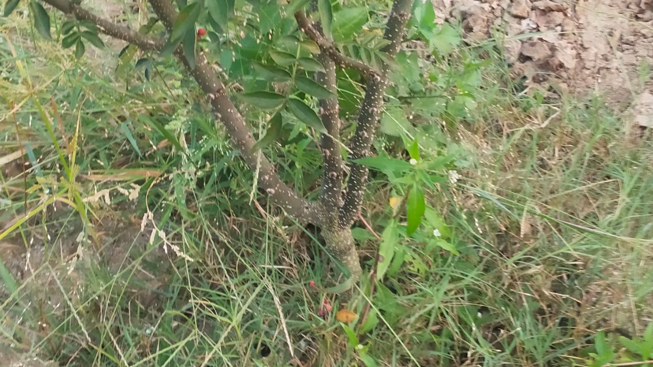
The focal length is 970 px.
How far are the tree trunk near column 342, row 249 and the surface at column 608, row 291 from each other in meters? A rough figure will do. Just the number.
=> 0.3
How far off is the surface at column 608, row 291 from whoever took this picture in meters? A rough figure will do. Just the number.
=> 1.2
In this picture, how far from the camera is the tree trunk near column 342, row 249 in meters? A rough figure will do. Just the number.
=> 1.2
